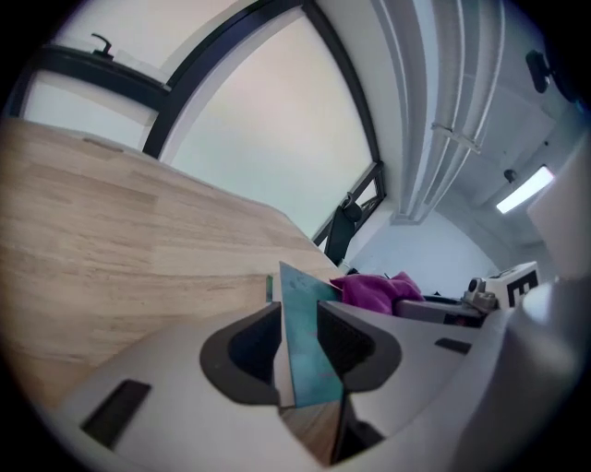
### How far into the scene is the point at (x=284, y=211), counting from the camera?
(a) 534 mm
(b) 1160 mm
b

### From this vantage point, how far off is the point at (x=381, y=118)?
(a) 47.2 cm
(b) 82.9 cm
b

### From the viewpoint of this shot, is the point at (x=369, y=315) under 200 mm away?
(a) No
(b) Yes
b

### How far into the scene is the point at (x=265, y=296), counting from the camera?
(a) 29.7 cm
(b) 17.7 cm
b

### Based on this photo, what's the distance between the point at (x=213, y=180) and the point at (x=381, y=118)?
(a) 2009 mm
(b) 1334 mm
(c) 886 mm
b

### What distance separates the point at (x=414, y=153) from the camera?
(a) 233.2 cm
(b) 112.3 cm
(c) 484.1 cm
b

